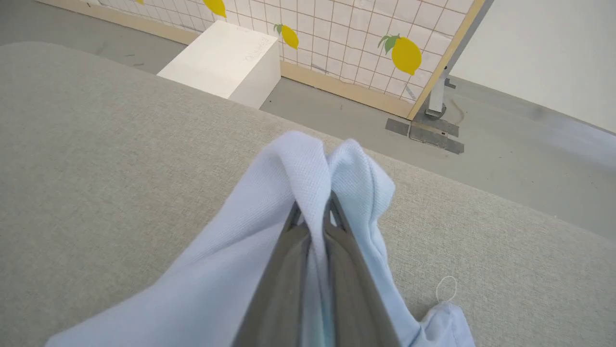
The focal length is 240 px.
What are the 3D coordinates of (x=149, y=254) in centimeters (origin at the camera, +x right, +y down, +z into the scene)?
(-13.2, 7.0, 19.5)

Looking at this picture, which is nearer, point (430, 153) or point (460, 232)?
point (460, 232)

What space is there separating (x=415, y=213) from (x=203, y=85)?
1.946ft

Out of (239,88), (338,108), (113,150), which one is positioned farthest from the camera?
(338,108)

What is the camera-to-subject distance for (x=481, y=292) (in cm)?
20.0

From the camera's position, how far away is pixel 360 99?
2.540 feet

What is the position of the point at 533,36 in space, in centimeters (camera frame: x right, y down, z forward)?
(59.9, -35.6, 59.8)

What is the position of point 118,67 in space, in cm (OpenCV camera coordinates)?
(-27.5, -15.1, 33.5)

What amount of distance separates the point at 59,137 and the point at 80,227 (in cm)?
12.4

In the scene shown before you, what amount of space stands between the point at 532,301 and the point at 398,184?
153mm

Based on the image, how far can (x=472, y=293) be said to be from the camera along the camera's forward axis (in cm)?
19.9

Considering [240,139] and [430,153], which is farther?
[430,153]

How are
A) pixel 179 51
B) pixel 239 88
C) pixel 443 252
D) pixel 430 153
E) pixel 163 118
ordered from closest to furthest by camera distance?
pixel 443 252 → pixel 163 118 → pixel 239 88 → pixel 430 153 → pixel 179 51

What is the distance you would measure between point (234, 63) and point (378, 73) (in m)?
0.404

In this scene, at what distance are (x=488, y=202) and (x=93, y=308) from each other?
0.381 metres

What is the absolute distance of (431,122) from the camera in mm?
764

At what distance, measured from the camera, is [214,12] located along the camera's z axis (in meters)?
0.730

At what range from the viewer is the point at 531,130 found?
2.569 ft

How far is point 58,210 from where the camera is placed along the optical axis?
0.685ft

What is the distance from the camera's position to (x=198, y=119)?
28.1 cm

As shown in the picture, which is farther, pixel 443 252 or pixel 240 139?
pixel 240 139

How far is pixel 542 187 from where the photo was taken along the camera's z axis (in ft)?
2.241

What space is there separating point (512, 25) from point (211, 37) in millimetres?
843
